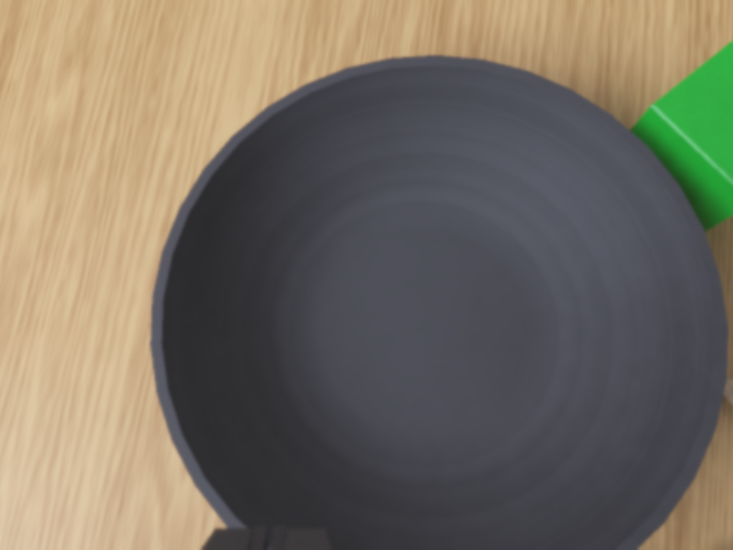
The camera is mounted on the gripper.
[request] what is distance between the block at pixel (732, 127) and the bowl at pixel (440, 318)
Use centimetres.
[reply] 9 centimeters
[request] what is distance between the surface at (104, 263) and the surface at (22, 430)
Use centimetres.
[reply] 6 centimeters
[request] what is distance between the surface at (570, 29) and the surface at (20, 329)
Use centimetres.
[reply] 20 centimeters
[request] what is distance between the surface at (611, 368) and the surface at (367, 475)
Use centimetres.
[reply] 7 centimeters
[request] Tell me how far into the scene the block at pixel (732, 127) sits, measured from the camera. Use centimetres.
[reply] 17 centimeters
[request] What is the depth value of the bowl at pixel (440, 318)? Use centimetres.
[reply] 19 centimeters
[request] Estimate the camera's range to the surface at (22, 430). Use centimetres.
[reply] 19 centimeters
